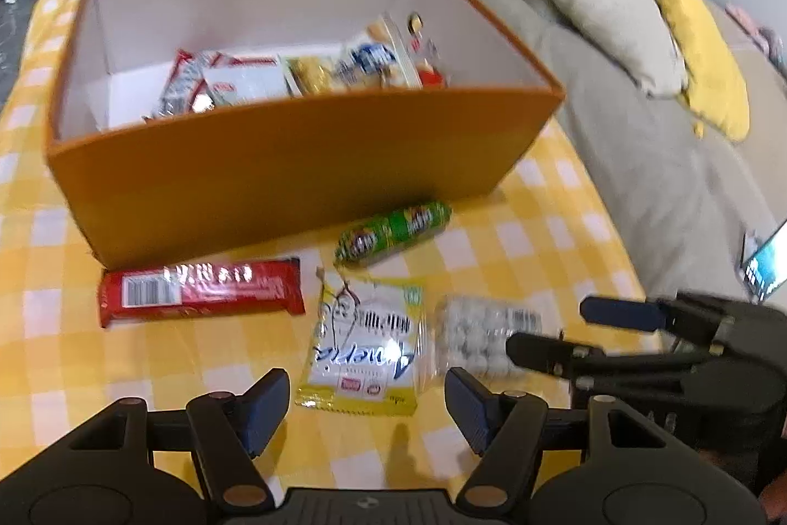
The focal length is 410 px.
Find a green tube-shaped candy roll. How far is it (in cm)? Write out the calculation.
Location: (393, 236)
Opposite edges: (384, 215), (400, 251)
Size in the image = sqrt((400 - 384)**2 + (251 - 215)**2) = 39 px
Actual size ~ 2.5 cm
Distance = focal length * actual size / size in the image = 410 * 2.5 / 39 = 26.3 cm
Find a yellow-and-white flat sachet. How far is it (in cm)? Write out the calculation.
Location: (365, 346)
Opposite edges: (355, 414), (377, 281)
Size in the image = sqrt((377 - 355)**2 + (414 - 281)**2) = 135 px
Actual size ~ 7.8 cm
Distance = focal length * actual size / size in the image = 410 * 7.8 / 135 = 23.7 cm
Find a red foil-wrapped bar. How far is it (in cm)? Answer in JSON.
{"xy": [200, 292], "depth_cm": 21.4}
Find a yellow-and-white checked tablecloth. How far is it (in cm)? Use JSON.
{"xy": [35, 352], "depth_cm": 18.0}
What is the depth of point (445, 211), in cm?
27.8
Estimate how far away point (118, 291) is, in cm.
19.9
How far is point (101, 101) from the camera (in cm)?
23.5
